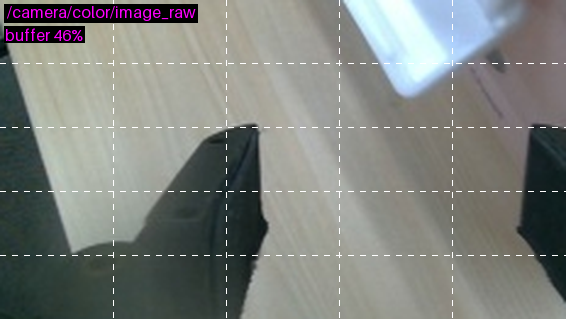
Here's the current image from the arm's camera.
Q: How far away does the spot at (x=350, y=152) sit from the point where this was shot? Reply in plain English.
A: The spot at (x=350, y=152) appears at a camera distance of 21.4 cm.
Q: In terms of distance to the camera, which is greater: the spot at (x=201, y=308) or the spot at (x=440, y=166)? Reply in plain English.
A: Between the spot at (x=201, y=308) and the spot at (x=440, y=166), the more distant from the lens is the spot at (x=440, y=166).
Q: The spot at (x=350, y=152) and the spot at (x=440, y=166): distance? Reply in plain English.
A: The straight-line distance between the spot at (x=350, y=152) and the spot at (x=440, y=166) is 3.7 cm.
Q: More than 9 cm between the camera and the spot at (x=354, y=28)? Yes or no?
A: yes
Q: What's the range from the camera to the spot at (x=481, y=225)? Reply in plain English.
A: The distance between the lens and the spot at (x=481, y=225) is 19.7 cm.
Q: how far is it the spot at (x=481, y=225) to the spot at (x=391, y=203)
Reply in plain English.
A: The spot at (x=481, y=225) and the spot at (x=391, y=203) are 3.5 cm apart.
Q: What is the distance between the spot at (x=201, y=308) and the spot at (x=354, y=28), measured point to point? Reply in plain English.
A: Measured point to point, the spot at (x=201, y=308) and the spot at (x=354, y=28) are 16.8 cm apart.
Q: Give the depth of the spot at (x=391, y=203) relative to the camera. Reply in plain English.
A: The depth of the spot at (x=391, y=203) is 20.7 cm.
